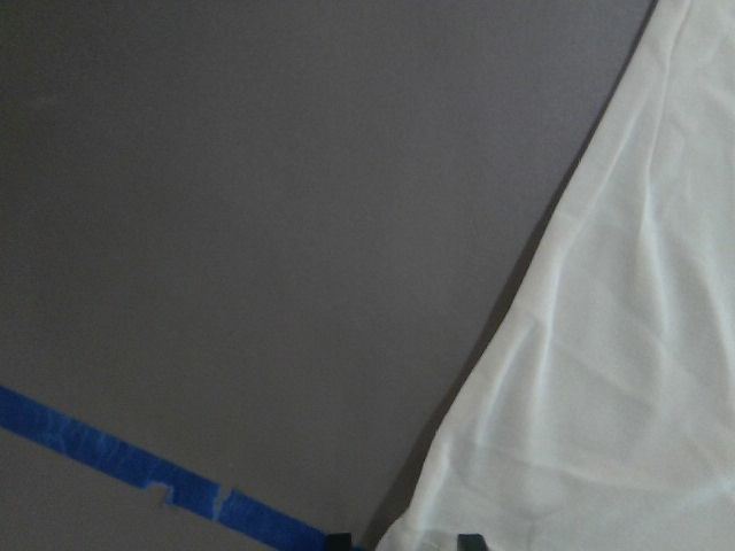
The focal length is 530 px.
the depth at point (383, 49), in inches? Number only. 6.1
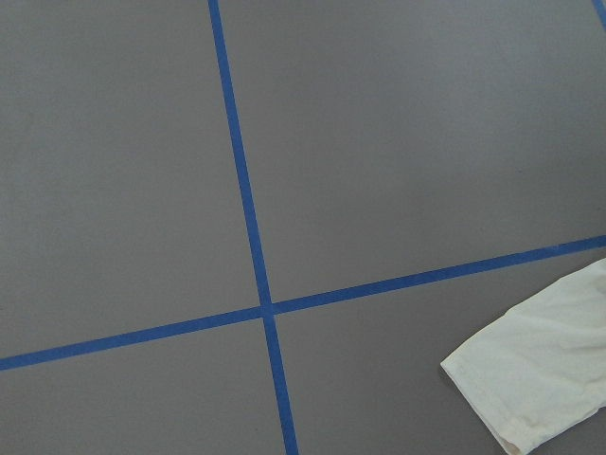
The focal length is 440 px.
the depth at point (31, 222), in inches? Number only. 15.8
